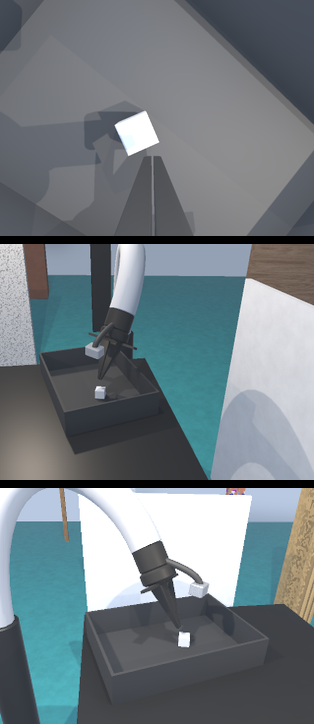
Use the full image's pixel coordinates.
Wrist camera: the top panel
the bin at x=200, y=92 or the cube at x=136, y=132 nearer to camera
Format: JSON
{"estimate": "cube"}
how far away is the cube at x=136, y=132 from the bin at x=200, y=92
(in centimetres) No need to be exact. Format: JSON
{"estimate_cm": 7}
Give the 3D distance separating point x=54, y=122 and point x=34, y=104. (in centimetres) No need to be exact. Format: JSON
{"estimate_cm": 2}
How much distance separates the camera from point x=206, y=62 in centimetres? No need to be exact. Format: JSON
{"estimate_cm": 13}
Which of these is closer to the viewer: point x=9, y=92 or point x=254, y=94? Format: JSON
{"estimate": "point x=9, y=92"}
